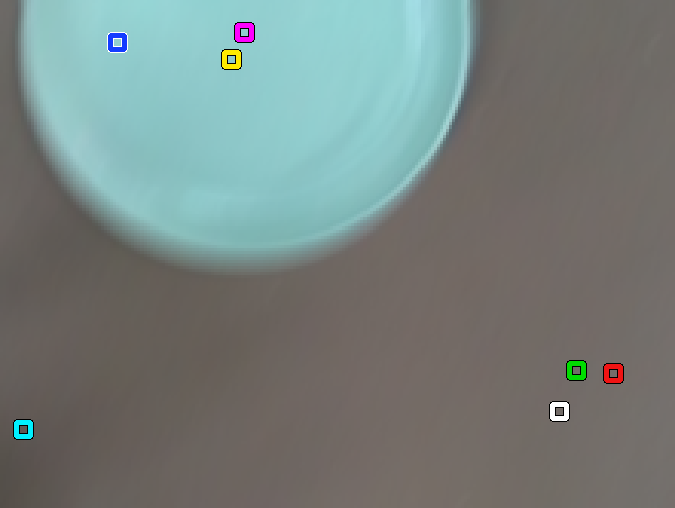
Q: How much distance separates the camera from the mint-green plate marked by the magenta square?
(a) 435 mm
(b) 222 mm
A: a
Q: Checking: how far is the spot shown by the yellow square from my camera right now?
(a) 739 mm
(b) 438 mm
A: b
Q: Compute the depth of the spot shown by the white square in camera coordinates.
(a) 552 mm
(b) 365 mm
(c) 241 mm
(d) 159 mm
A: a
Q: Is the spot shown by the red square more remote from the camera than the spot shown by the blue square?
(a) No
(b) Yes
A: b
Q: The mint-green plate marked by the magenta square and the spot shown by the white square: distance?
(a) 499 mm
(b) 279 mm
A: b
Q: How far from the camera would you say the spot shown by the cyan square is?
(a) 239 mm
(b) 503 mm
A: b
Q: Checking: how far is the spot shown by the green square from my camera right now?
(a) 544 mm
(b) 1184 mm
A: a
